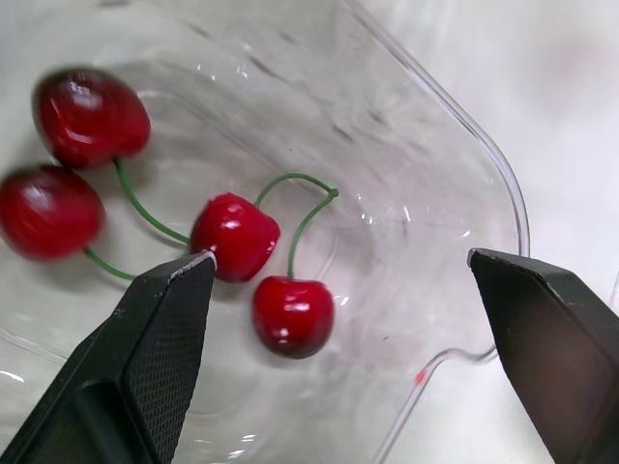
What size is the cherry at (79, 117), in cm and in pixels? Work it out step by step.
Actual size ~ 3.1 cm
Opposite edges: (39, 130), (139, 100)
Apparent size = sqrt((139 - 39)**2 + (130 - 100)**2) = 104 px
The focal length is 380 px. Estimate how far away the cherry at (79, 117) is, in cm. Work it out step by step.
Depth = focal length * actual size / apparent size = 380 * 3.1 / 104 = 11.3 cm
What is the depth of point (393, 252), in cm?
17.2
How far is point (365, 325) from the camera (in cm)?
16.8
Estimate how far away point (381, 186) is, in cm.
16.6
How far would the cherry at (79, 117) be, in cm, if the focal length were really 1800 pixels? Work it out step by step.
Depth = focal length * actual size / apparent size = 1800 * 3.1 / 104 = 53.7 cm
